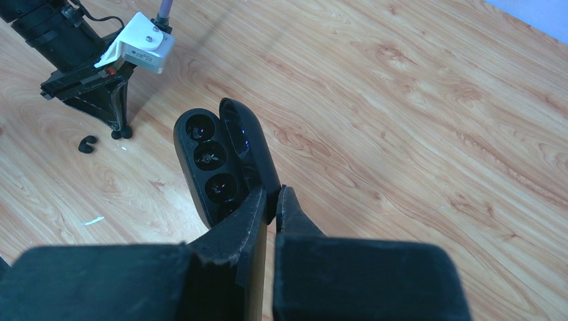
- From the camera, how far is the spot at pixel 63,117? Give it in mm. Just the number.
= 423
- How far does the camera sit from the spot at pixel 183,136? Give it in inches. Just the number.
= 5.5
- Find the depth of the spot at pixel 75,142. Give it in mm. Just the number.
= 413
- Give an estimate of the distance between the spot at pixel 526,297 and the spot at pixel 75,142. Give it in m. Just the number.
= 0.624
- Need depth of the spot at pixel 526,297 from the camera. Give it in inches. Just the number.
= 13.4
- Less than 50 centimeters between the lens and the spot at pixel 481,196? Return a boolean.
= true
